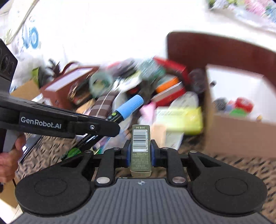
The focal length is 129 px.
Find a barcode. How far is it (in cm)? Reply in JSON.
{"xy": [140, 144], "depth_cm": 12.1}
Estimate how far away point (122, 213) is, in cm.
3.6
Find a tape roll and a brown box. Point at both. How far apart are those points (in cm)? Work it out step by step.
Tape roll: at (102, 83), depth ≈ 50.1 cm
Brown box: at (58, 93), depth ≈ 43.5 cm
Difference across the image ≈ 17.4 cm
Depth difference = 50.1 − 43.5 = 6.6 cm
Total distance = √(difference across the image² + depth difference²) = √(17.4² + 6.6²) = 18.6 cm
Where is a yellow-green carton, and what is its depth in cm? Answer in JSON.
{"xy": [183, 120], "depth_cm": 31.2}
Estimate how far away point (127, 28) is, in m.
0.488
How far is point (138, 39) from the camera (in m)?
0.504
